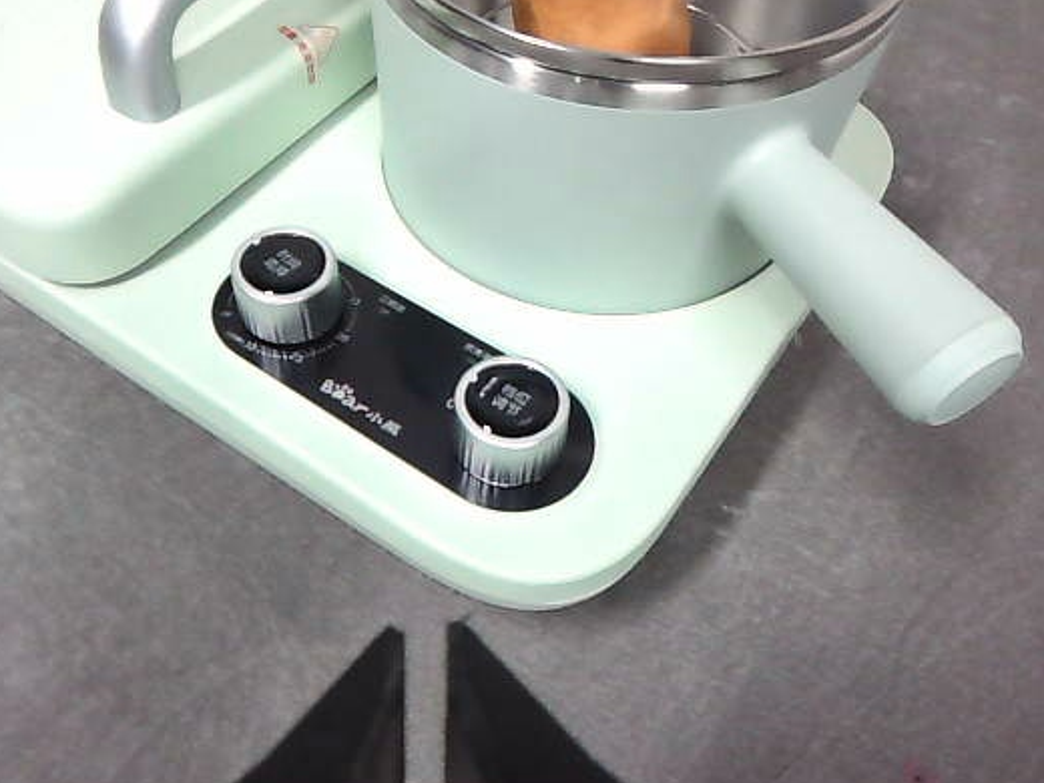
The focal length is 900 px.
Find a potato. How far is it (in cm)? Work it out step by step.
Pixel: (601, 5)
Edge pixels: (514, 9), (685, 9)
Apparent span = 685 − 514 = 171 px
Physical span ≈ 5.2 cm
Depth = focal length × physical span ÷ apparent span = 900 × 5.2 ÷ 171 = 27.4 cm
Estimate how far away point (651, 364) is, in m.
0.285
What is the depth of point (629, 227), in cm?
26.2
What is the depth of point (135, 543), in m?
0.312
